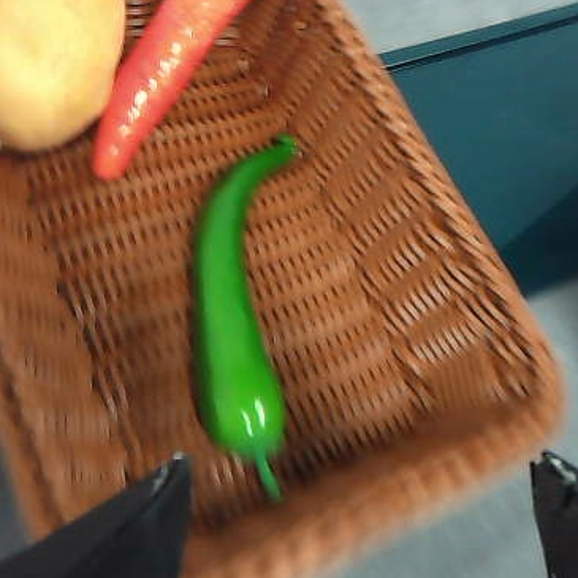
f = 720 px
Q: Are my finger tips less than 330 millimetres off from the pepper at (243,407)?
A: Yes
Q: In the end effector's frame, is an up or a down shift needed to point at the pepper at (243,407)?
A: Move down.
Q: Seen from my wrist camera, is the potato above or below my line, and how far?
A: That's 84 millimetres up, gripper frame.
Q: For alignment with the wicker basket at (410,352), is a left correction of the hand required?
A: No
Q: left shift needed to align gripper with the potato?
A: Yes
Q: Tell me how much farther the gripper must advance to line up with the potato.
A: Approx. 186 millimetres.
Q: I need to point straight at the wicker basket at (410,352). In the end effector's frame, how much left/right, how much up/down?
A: It's 21 millimetres right and 49 millimetres down.
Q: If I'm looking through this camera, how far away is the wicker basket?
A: It's about 321 millimetres away.
